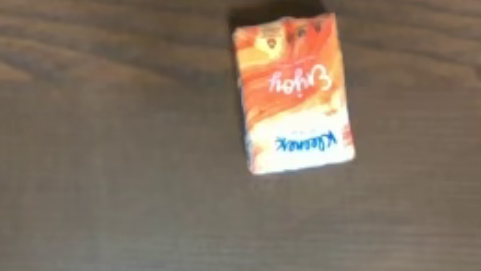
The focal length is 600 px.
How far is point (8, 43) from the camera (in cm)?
31.7
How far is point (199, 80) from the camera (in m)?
0.32
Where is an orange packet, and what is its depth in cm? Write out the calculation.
Location: (288, 48)
Opposite edges: (283, 19), (302, 167)
Span in the image = √((302 − 283)² + (167 − 19)²) = 149 px
Actual span ≈ 7.5 cm
Distance = focal length × actual span ÷ span in the image = 600 × 7.5 ÷ 149 = 30.2 cm
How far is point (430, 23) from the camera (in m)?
0.33
